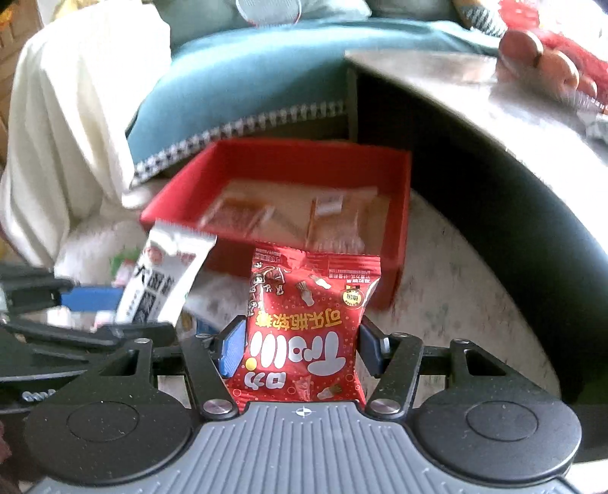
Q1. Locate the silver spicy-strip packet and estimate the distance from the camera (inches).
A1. <167, 277>, 7 inches

